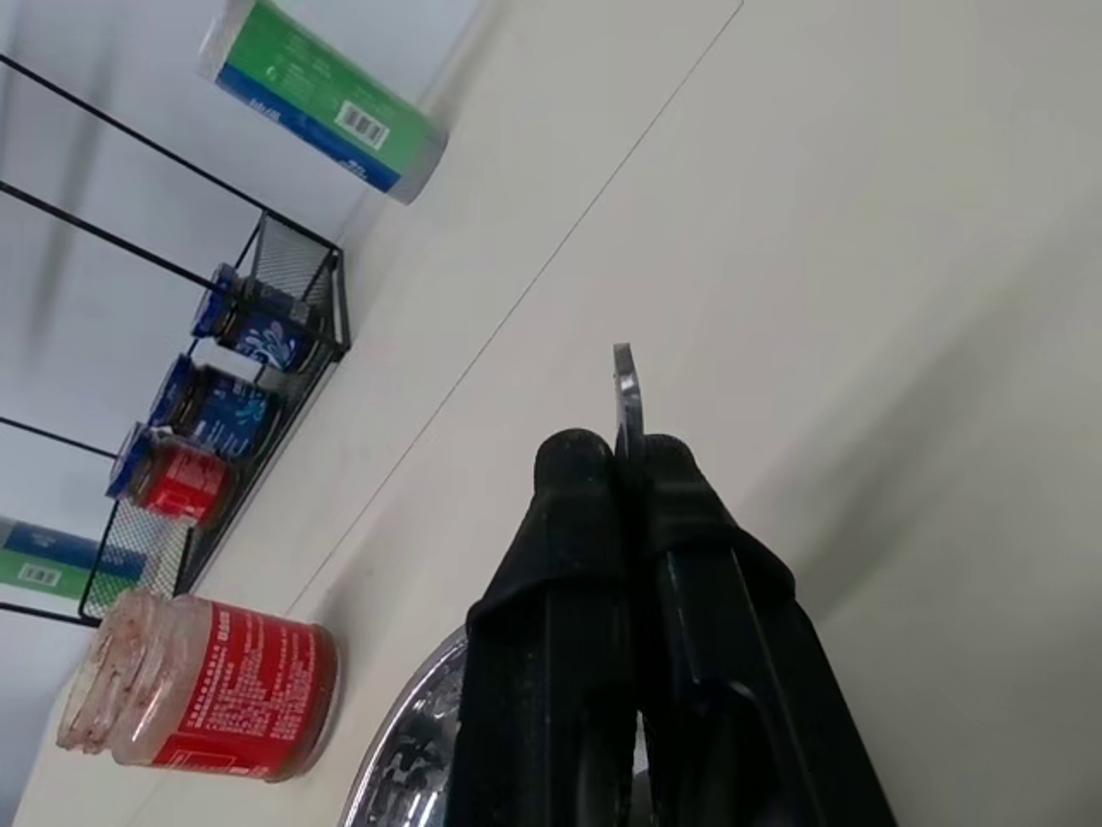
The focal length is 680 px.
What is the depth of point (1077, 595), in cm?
9.4
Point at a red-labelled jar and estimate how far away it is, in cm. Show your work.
Location: (197, 684)
Edges: (84, 662), (325, 719)
Span in the image = sqrt((325 - 84)^2 + (719 - 662)^2) = 248 px
Physical span ≈ 8.4 cm
Depth = focal length * physical span / span in the image = 680 * 8.4 / 248 = 23.0 cm
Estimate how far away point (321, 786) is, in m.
0.25
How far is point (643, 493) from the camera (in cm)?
7.9
